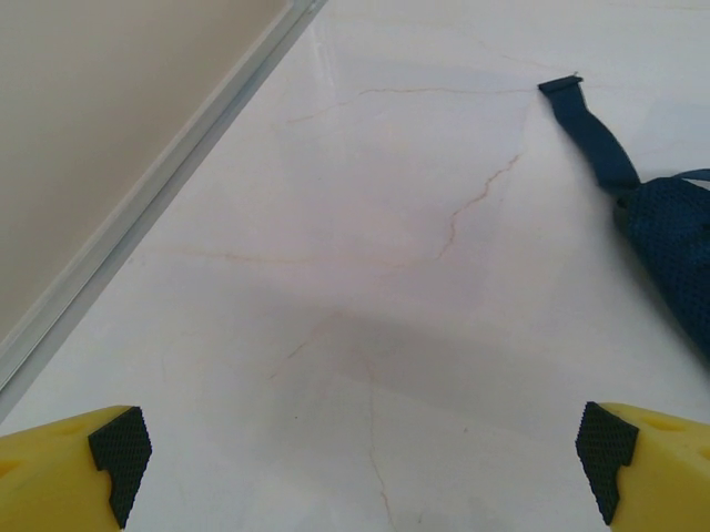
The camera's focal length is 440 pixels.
Q1. Guess how far the wall strip located at (143, 211) is from the lens.
A1. 29.1 cm from the camera.

Q2. Let me know the depth of pixel (182, 460).
A2. 19.9 cm from the camera.

Q3. Which is the more faraway one, pixel (572, 49) or pixel (556, 508)?
A3. Pixel (572, 49).

Q4. Is it pixel (318, 131) or pixel (604, 509) that's farther from the camera?
A4. Pixel (318, 131) is further away.

Q5. At what distance from the camera does pixel (501, 259) appear?
A5. The camera is 23.8 cm from pixel (501, 259).

